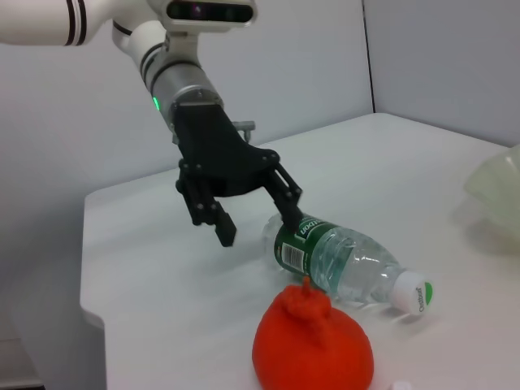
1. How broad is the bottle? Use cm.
5.9 cm.
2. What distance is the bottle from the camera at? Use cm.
41.8 cm.
